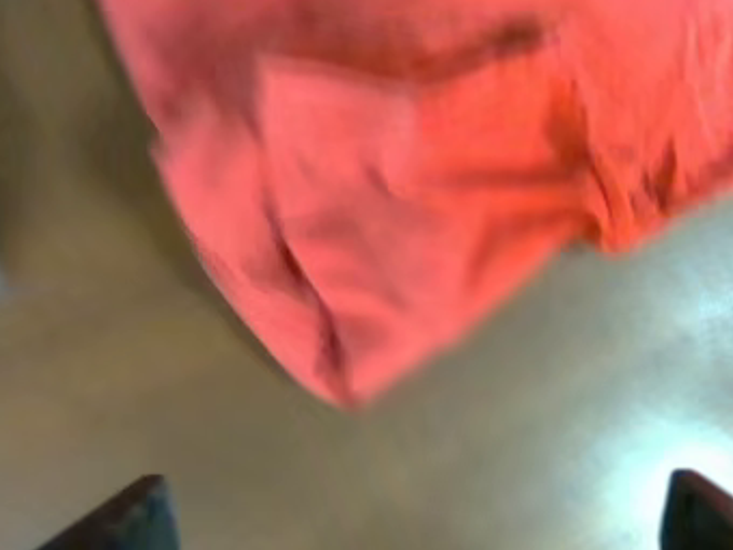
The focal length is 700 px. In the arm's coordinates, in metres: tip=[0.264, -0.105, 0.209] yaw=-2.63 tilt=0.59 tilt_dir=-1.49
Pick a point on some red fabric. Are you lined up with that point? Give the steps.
Red fabric: at (473, 65)
Where the gripper would land: (289, 374)
Offset right in the picture ≈ 0.084 m
Offset up in the picture ≈ 0.145 m
Picture right, in the arm's axes = (cos(yaw), sin(yaw)) = (cos(-2.63), sin(-2.63)) = (-0.872, -0.490)
Picture up, in the arm's axes = (-sin(yaw), cos(yaw)) = (0.490, -0.872)
Move = offset right × picture right + offset up × picture up = 0.084 × (-0.872, -0.490) + 0.145 × (0.490, -0.872) = (-0.002, -0.168) m
Goal = tip + move = (0.264, -0.105) + (-0.002, -0.168) = (0.262, -0.273) m
Length of the move = √((-0.002)² + (-0.168)²) = 0.168 m
Lined up (within 0.02 m)? 0.168 ≥ 0.02, so no
